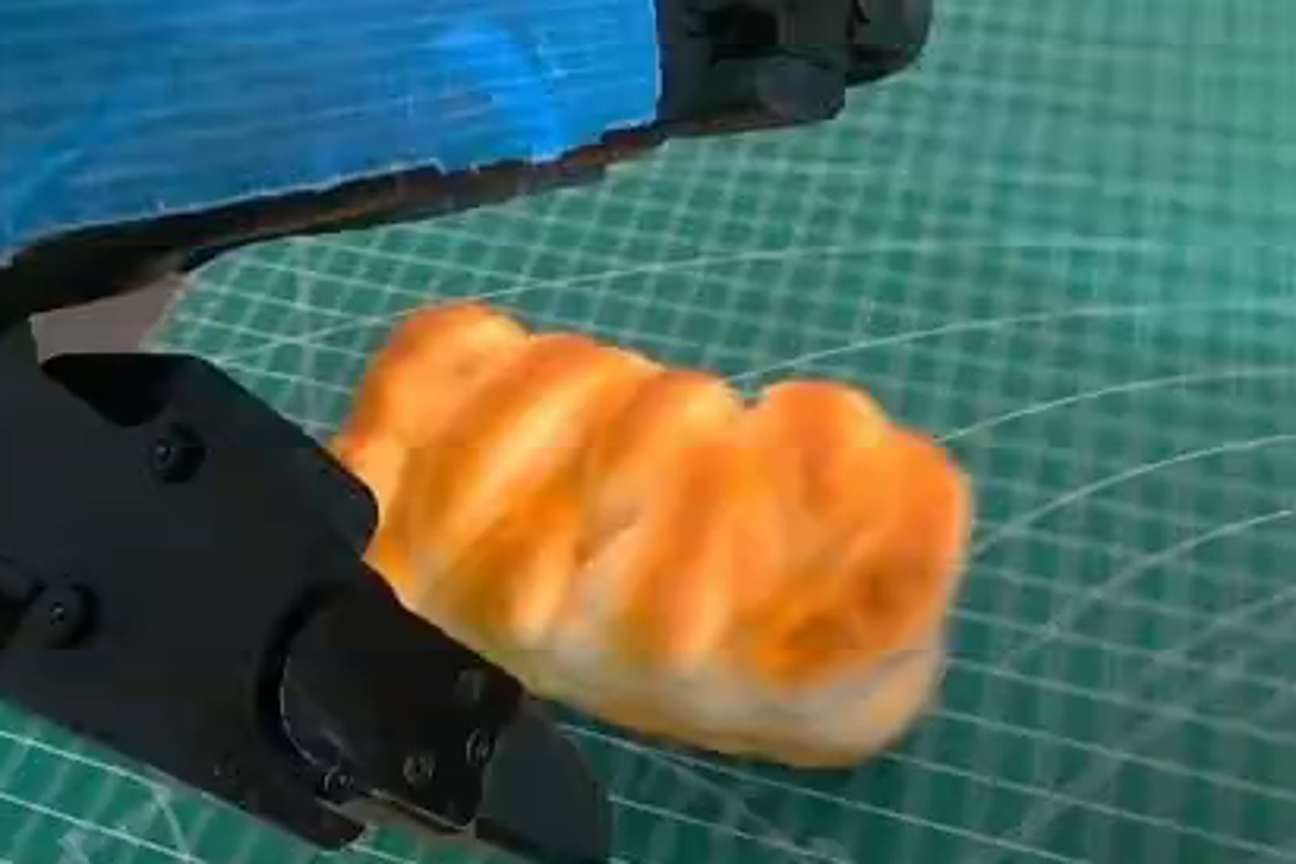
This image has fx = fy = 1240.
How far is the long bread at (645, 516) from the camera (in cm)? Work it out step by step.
Actual span ≈ 5.9 cm
Endpoints: (601, 722), (677, 370)
Span in pixels = sqrt((677 - 601)^2 + (722 - 370)^2) = 360 px
Depth = focal length * actual span / span in pixels = 1240 * 5.9 / 360 = 20.3 cm
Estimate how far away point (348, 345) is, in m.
0.272
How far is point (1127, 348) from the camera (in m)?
0.253
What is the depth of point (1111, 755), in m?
0.202
